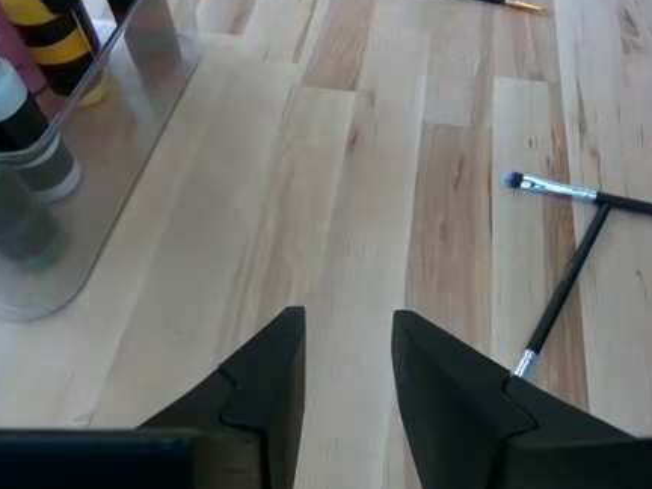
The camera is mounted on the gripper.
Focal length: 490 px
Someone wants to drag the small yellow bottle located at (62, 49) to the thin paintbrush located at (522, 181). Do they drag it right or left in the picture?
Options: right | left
right
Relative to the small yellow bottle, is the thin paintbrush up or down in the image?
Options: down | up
down
